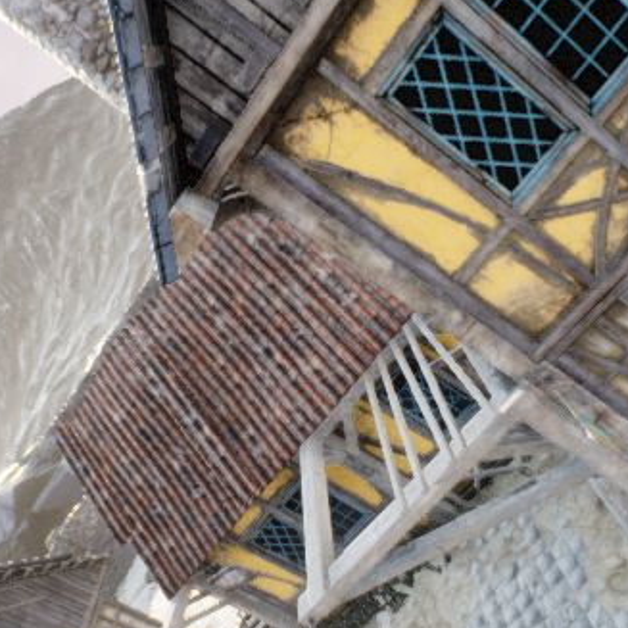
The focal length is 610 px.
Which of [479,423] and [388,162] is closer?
[388,162]

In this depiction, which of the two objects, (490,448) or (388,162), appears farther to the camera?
(490,448)

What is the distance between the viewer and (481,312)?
16.2ft

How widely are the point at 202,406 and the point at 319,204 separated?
19.2 feet

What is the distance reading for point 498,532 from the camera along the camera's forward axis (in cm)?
863

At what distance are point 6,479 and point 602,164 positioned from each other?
32851 millimetres

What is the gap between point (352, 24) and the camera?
4125 mm

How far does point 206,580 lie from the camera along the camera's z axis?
9845mm

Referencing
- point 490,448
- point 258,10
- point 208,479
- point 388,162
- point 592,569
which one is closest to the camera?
point 258,10

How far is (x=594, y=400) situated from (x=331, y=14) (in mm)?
3782

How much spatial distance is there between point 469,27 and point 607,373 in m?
3.00

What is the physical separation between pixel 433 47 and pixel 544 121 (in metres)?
0.96

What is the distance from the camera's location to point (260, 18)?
385cm

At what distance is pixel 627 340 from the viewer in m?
5.13

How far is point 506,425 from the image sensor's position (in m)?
5.40

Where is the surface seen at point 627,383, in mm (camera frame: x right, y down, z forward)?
(2679, 607, 5326)

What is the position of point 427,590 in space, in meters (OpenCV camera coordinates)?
(1.71, 4.20, 9.15)

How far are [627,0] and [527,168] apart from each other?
1165mm

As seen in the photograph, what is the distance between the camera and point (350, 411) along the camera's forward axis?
8528 millimetres

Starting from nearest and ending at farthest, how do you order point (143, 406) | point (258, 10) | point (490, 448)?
1. point (258, 10)
2. point (490, 448)
3. point (143, 406)

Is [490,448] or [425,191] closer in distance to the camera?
[425,191]

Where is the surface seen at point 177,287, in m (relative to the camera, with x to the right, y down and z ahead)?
(-2.21, -0.41, 9.88)

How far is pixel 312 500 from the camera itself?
23.8ft
